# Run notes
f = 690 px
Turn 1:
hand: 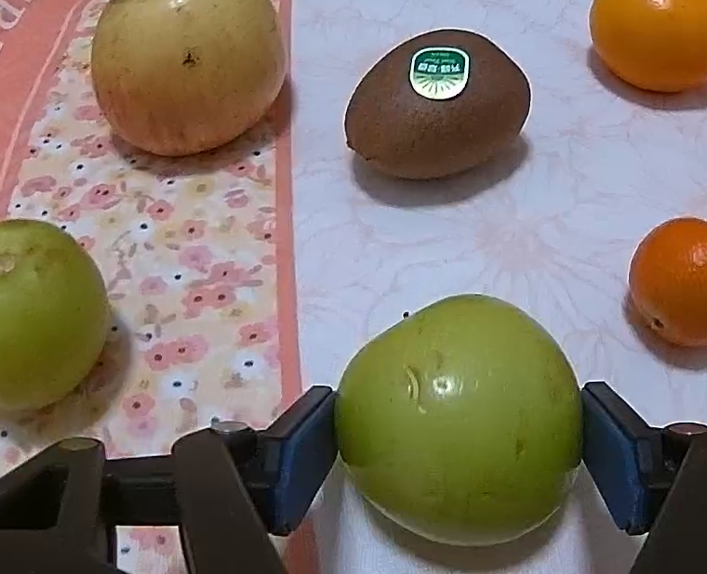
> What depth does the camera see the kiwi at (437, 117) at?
8.3 inches
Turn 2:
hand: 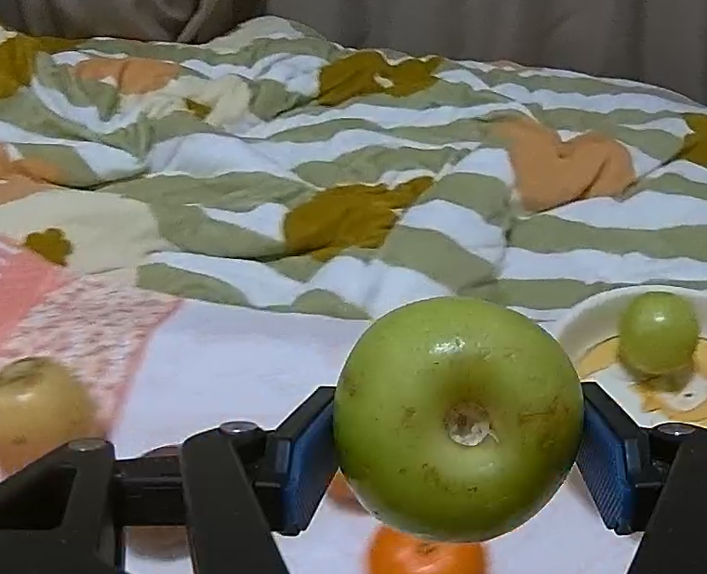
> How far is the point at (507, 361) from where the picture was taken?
5.0 inches
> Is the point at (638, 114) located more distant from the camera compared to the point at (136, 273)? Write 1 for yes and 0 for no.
1
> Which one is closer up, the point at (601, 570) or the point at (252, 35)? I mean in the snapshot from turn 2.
The point at (601, 570)
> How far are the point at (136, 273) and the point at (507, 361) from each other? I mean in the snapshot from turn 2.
29.9 inches
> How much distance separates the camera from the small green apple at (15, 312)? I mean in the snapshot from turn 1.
6.3 inches
